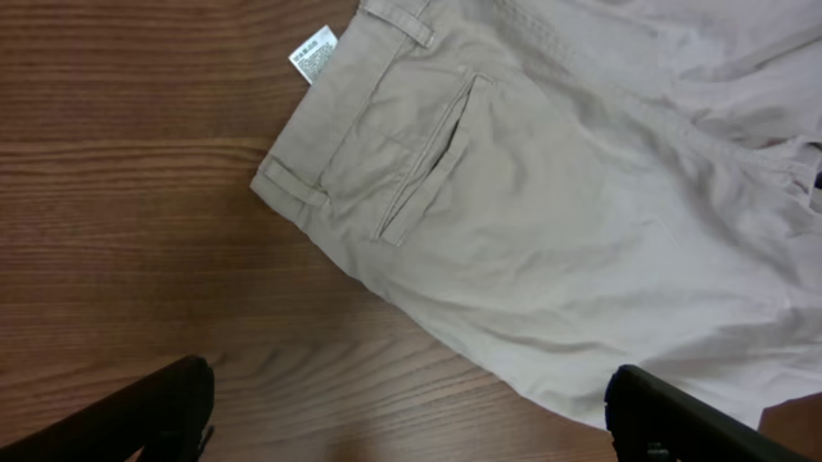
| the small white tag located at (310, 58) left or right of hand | Left. |
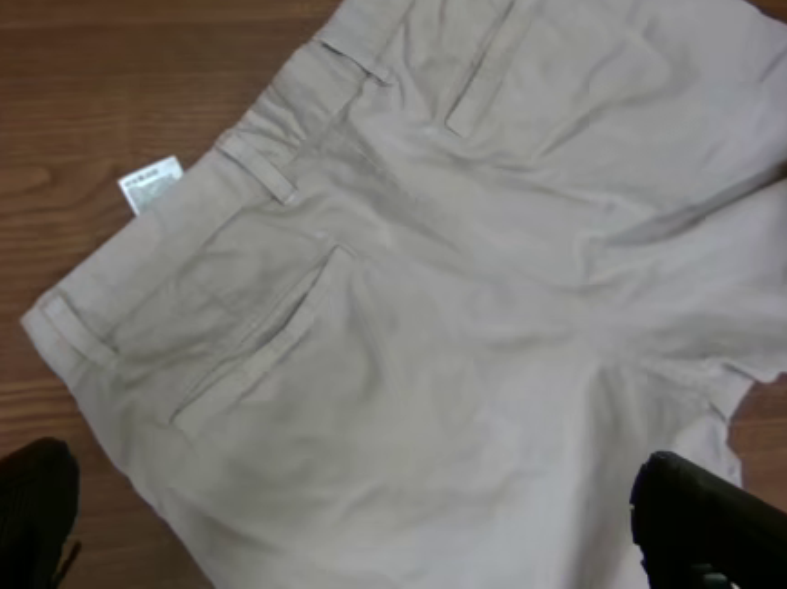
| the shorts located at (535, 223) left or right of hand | Right. |
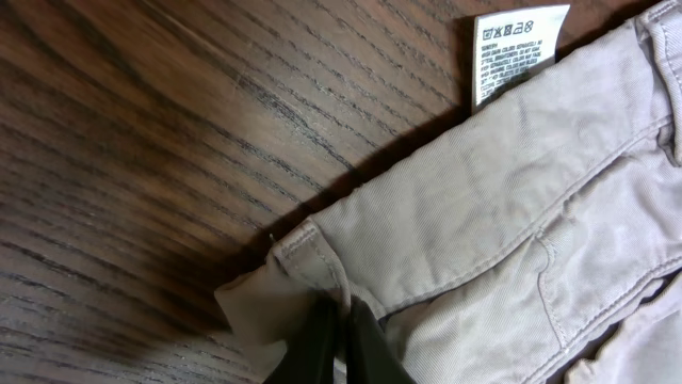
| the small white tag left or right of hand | Right. |
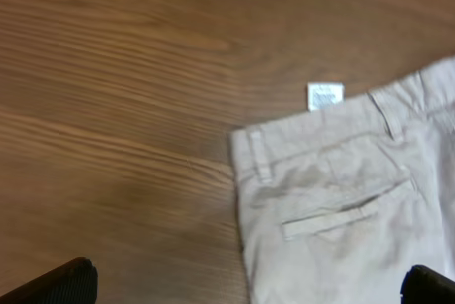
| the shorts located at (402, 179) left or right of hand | Right. |
